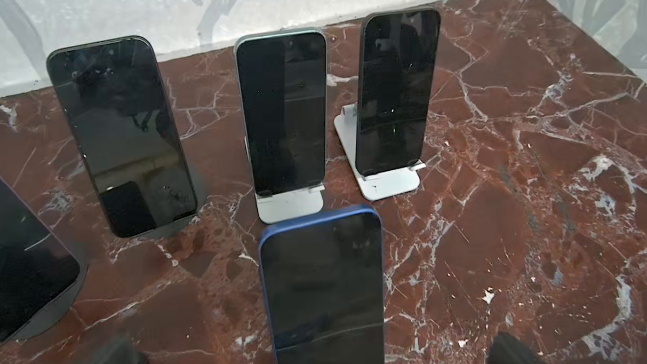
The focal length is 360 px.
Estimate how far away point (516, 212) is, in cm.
38.5
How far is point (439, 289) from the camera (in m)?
0.334
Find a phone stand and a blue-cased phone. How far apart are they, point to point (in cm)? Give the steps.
Phone stand: pixel (301, 202), depth ≈ 36.6 cm
Blue-cased phone: pixel (319, 253), depth ≈ 19.9 cm
Offset across the image ≈ 1.6 cm
Depth offset = 36.6 - 19.9 = 16.7 cm
Total distance = √(offset across the image² + depth offset²) = √(1.6² + 16.7²) = 16.8 cm
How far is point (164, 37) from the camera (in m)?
0.494
